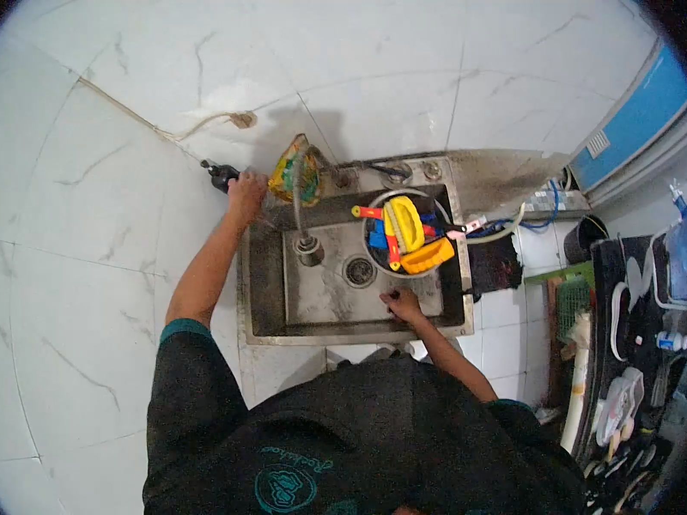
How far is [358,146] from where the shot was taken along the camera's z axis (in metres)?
0.610

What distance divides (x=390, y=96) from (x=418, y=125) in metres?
0.118

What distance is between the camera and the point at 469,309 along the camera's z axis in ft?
1.862

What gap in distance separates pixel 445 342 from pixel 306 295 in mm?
544

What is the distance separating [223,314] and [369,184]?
19.96 inches

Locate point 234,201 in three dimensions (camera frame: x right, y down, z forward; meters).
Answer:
(-0.211, -0.111, 0.474)

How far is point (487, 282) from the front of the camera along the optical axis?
121.5cm

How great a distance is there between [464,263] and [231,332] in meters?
0.623

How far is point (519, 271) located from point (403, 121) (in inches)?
43.70

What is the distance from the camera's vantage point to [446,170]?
2.036ft

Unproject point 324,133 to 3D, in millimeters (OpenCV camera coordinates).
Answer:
(-39, -278, 547)

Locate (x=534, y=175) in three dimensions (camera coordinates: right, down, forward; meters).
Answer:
(0.673, -0.289, 0.714)

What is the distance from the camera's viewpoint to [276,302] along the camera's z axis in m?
0.798

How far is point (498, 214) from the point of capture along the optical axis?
110.6cm

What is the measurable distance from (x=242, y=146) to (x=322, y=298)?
537mm

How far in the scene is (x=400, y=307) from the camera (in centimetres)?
58.6

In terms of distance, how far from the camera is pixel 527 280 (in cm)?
116.7

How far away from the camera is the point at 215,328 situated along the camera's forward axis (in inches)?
23.77
